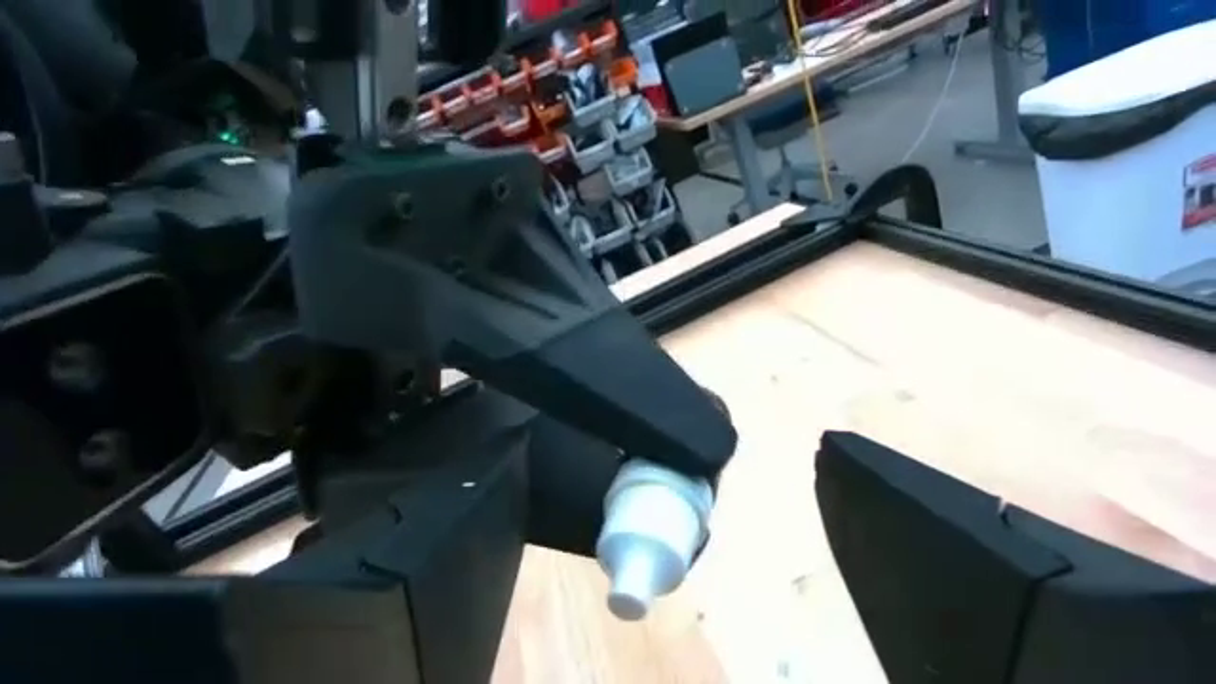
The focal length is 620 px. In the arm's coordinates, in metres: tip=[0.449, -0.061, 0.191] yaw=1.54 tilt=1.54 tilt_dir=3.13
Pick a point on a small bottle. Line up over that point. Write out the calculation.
Small bottle: pixel (660, 500)
Going straight down, the gripper lands at: (671, 450)
Error right in the image ≈ -0.003 m
Error up in the image ≈ -0.012 m
Image right, in the arm's axes = (cos(yaw), sin(yaw)) = (cos(1.54), sin(1.54)) = (0.031, 1.000)
Image up, in the arm's axes = (-sin(yaw), cos(yaw)) = (-1.000, 0.031)
Move = error right · image right + error up · image up = -0.003 · (0.031, 1.000) + (-0.012) · (-1.000, 0.031) = (0.012, -0.003) m
Target = tip + move = (0.449, -0.061) + (0.012, -0.003) = (0.461, -0.064) m
Length of the move = √(0.012² + (-0.003)²) = 0.012 m
Lined up to begin with (within 0.02 m)? 0.012 < 0.02, so yes
